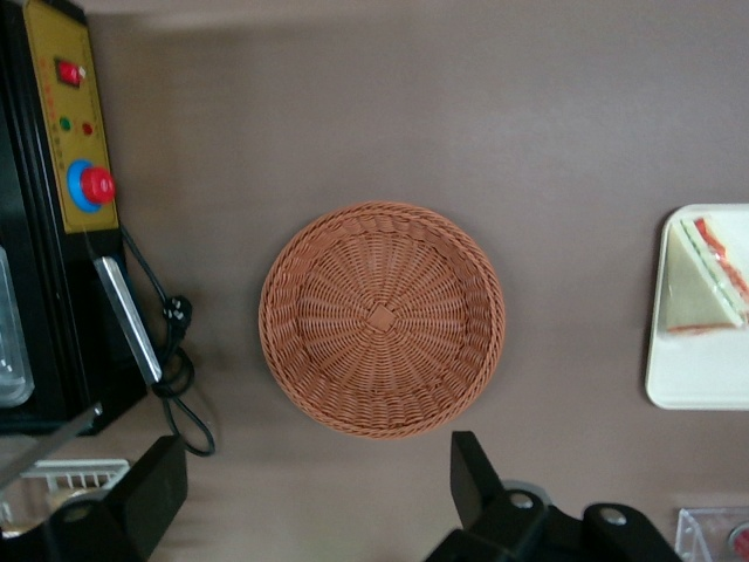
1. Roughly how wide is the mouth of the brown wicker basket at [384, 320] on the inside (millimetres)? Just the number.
275
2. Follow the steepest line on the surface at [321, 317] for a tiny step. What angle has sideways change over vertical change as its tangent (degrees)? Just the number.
88
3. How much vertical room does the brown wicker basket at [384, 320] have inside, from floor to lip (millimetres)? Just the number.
46
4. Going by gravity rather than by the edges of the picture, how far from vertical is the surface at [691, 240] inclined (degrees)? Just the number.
86
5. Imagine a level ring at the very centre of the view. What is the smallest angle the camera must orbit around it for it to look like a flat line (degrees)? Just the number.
79
